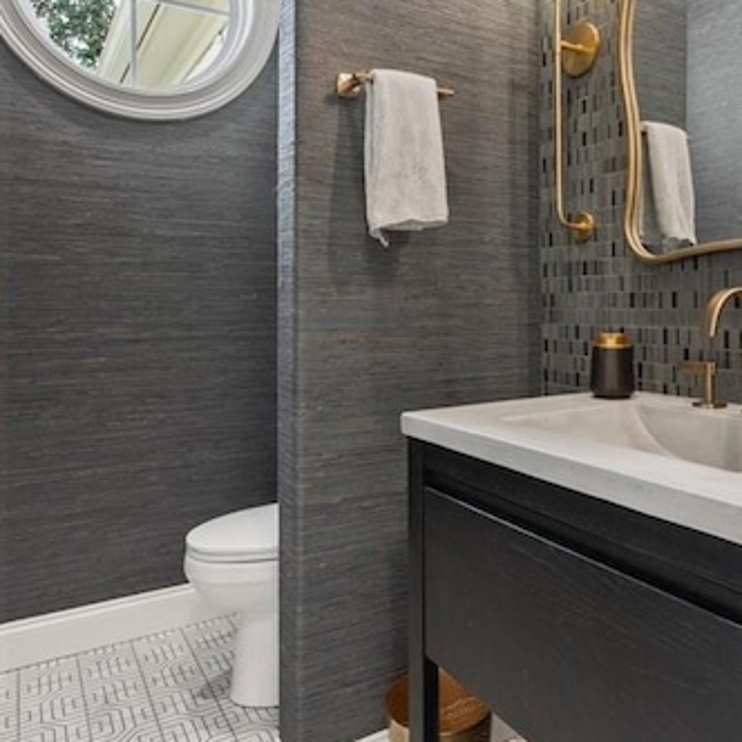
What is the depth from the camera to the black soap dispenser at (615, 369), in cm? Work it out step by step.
Opposite edges: (611, 330), (613, 399)
Real size across the view ≈ 14.2 cm
Size in pixels = √((613 − 611)² + (399 − 330)²) = 69 px
Focal length ≈ 700 px
Distance from the camera = focal length × real size ÷ size in pixels = 700 × 14.2 ÷ 69 = 144.1 cm
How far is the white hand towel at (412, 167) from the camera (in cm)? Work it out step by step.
Opposite edges: (377, 69), (386, 244)
Real size across the view ≈ 36.9 cm
Size in pixels = √((386 − 377)² + (244 − 69)²) = 175 px
Distance from the camera = focal length × real size ÷ size in pixels = 700 × 36.9 ÷ 175 = 147.6 cm
